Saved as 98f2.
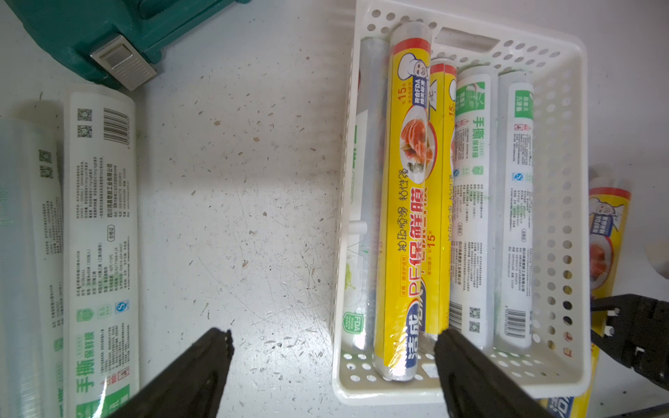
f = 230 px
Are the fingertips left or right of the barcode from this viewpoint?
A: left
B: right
B: right
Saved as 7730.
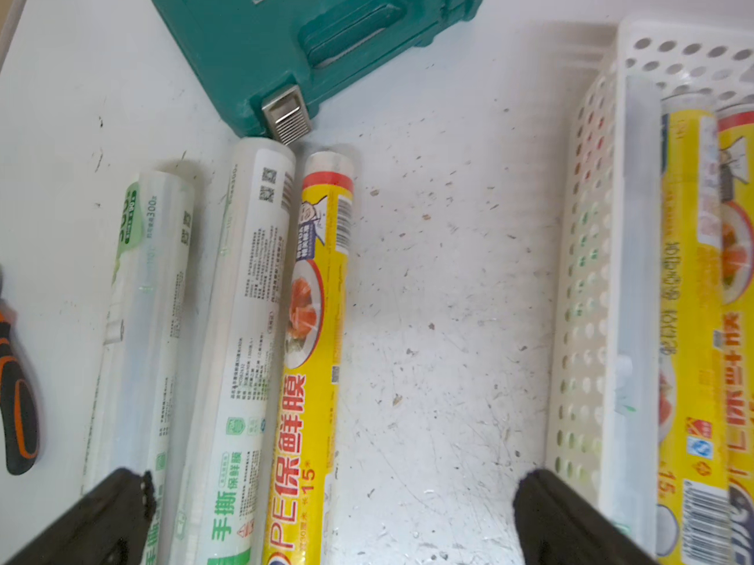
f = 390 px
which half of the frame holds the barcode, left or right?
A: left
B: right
B: right
